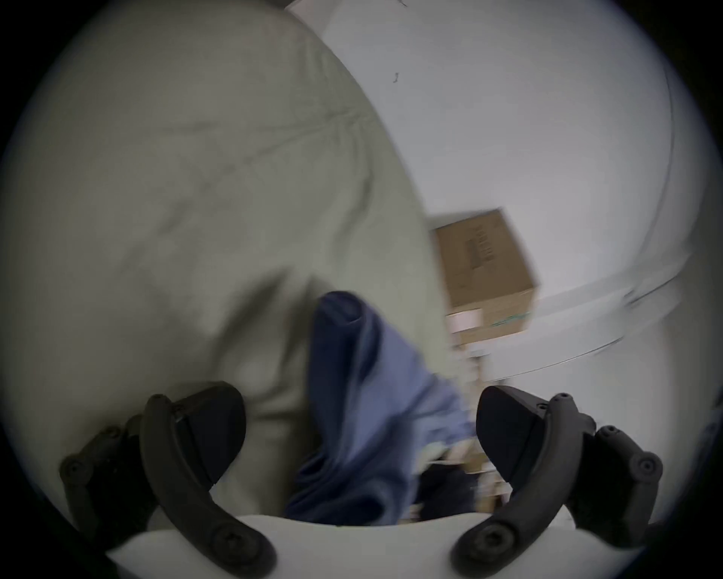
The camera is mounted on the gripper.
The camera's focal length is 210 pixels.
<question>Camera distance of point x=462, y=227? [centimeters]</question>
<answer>121 centimeters</answer>
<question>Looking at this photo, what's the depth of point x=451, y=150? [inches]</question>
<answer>35 inches</answer>
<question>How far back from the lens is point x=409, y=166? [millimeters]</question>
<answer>991 millimeters</answer>
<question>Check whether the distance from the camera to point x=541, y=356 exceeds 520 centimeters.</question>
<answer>nope</answer>
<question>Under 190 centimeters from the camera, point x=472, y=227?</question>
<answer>yep</answer>
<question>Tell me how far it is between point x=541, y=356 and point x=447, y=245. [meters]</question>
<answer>2.65 meters</answer>
